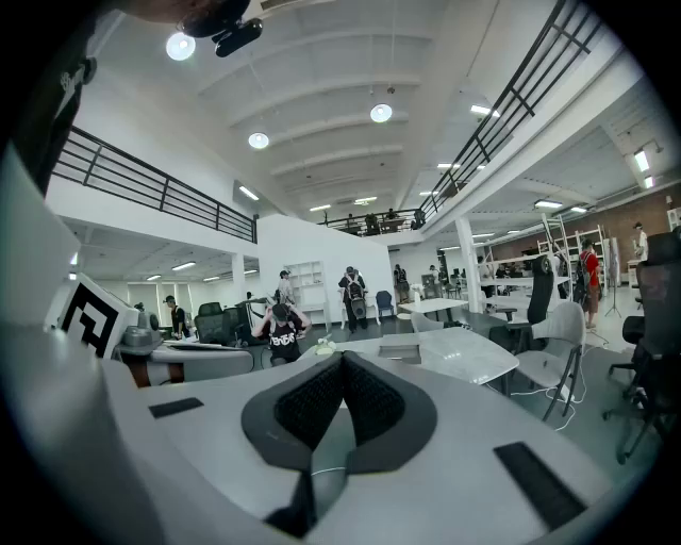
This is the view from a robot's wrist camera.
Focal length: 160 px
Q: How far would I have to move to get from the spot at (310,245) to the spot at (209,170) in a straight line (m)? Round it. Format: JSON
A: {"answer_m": 3.6}
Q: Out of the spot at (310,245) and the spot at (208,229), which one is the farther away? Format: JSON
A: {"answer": "spot at (310,245)"}
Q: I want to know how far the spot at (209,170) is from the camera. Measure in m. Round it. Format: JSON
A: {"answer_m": 3.2}
